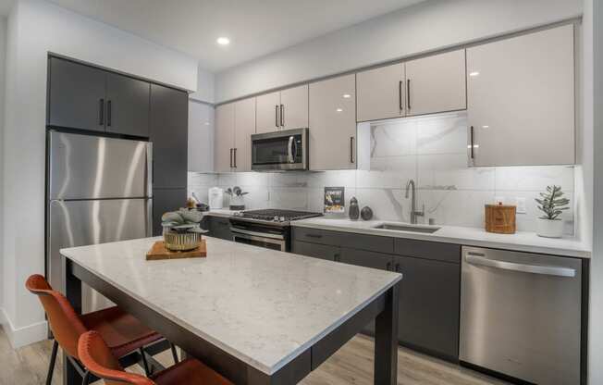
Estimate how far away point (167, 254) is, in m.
1.582
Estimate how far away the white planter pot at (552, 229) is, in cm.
199.0
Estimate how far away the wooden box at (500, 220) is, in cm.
216.8
